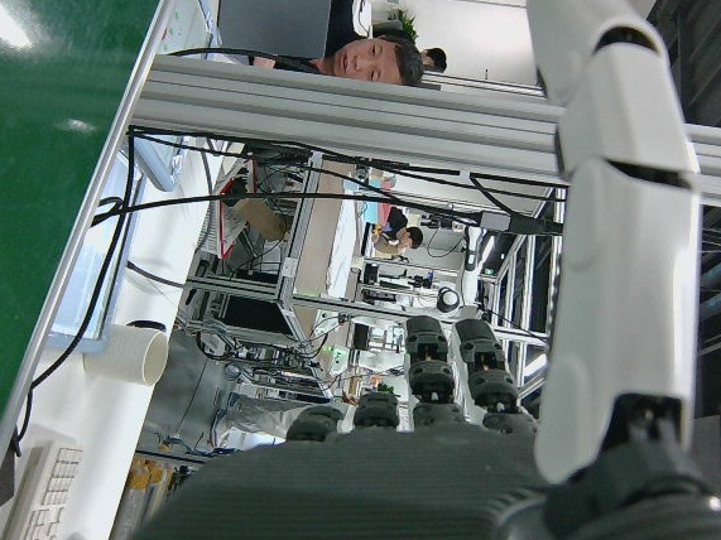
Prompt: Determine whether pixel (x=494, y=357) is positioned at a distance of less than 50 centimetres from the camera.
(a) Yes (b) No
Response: (a) Yes

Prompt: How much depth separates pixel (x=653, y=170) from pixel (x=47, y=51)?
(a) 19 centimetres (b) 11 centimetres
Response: (a) 19 centimetres

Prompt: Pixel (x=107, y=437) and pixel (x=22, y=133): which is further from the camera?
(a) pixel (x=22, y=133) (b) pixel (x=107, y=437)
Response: (b) pixel (x=107, y=437)

